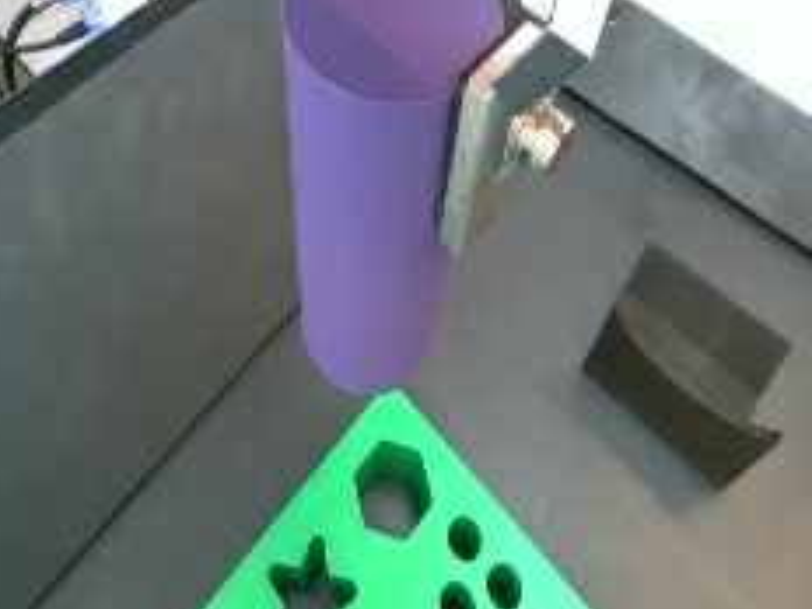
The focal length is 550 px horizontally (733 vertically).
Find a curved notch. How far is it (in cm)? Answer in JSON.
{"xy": [698, 358], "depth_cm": 46.1}
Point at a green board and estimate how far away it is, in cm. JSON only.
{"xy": [390, 586], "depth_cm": 34.2}
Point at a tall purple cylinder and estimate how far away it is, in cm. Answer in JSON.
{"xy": [383, 166], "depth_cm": 12.4}
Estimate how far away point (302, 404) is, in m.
0.453
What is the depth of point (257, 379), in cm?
46.3
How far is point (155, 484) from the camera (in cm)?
42.3
